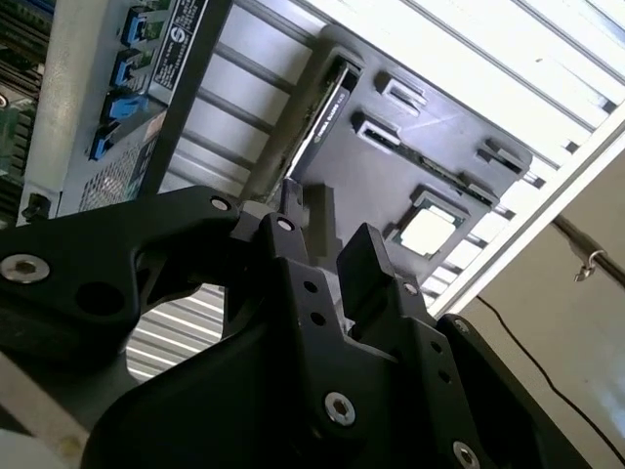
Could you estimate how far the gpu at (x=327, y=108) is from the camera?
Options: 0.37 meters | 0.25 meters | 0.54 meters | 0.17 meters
0.25 meters
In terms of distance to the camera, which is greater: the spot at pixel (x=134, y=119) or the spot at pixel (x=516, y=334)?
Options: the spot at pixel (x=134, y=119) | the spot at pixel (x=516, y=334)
the spot at pixel (x=516, y=334)
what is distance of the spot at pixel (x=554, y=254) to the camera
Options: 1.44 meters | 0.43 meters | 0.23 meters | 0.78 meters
1.44 meters
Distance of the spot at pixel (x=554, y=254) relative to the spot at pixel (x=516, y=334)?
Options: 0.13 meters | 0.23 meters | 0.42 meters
0.42 meters
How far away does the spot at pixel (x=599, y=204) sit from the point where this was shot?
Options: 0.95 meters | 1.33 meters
1.33 meters
